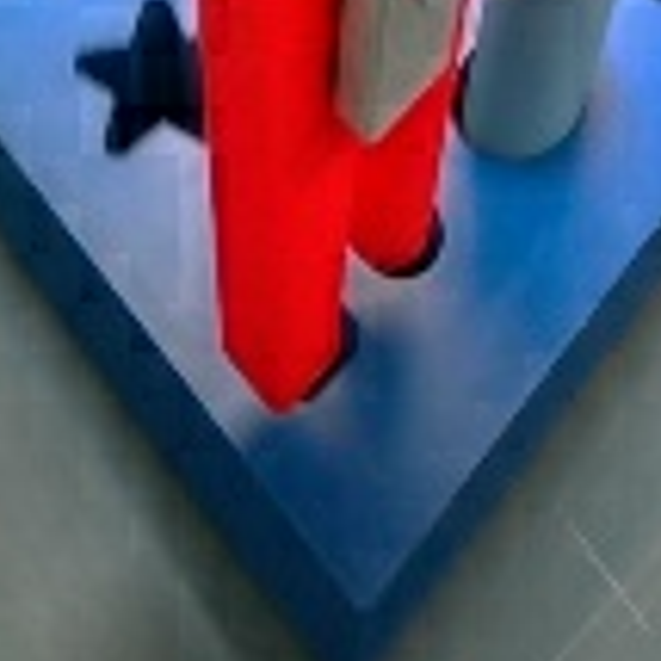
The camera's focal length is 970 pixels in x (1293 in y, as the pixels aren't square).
At what distance from the camera does pixel (639,206) appear?
A. 65.0 cm
B. 24.8 cm
C. 15.3 cm
D. 40.1 cm
-> B
How far is pixel (219,596) from where the picture was taken?
A. 25.1 cm
B. 17.9 cm
C. 12.7 cm
D. 35.3 cm
-> A
Where along the depth axis is pixel (169,460), counting from the camera?
A. 52.8 cm
B. 26.2 cm
-> B
Let me know whether pixel (509,392) is farther from the camera than 46 cm.
A. No
B. Yes
-> A
Say the depth of pixel (379,404).
A. 5.6 cm
B. 11.1 cm
C. 43.5 cm
D. 22.0 cm
-> D
Give the depth of pixel (404,71) relative to the camera.
A. 13.4 cm
B. 8.5 cm
-> A
